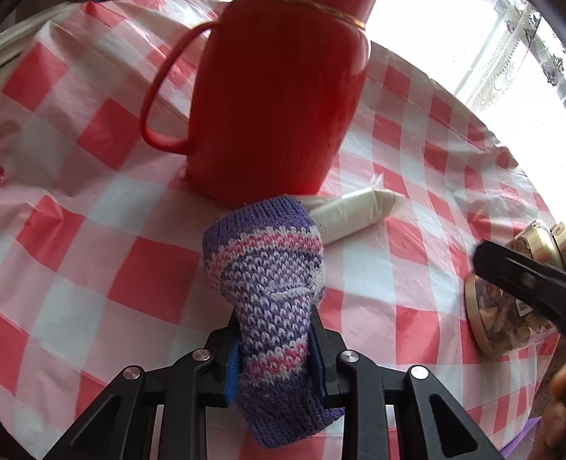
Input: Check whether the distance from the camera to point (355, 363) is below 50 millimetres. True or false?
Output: False
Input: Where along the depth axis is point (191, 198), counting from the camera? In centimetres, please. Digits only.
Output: 19.2
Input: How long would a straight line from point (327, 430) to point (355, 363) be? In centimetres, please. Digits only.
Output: 9.9
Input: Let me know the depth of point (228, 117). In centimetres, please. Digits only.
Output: 14.0
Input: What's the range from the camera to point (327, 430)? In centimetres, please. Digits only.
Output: 11.4
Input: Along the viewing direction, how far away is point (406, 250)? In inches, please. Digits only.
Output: 9.2
